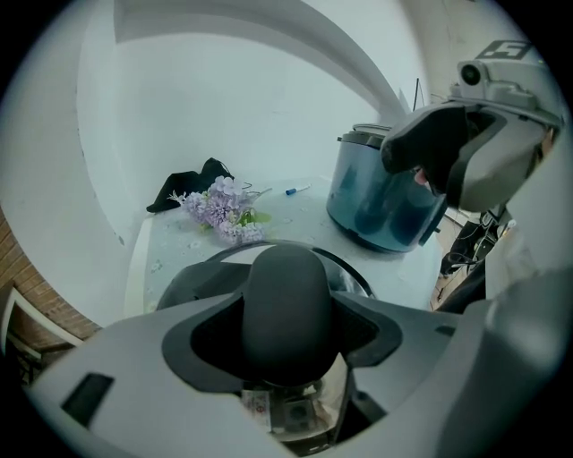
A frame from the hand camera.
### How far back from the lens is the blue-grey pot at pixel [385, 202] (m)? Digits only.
0.184

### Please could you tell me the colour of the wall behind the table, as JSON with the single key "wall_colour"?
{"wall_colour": "white"}

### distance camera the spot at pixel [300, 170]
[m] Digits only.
0.693

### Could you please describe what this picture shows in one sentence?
A fisheye view over a gripper shows a pale table with purple flowers, a black cloth-like item, a small blue and white pen-like object and a large blue container, with another grey and black device with a camera at the right.

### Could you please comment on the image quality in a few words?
Bright but slightly soft, with fisheye distortion and dark corners.

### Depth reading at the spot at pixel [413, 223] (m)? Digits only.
0.177

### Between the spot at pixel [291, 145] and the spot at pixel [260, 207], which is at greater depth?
spot at pixel [291, 145]

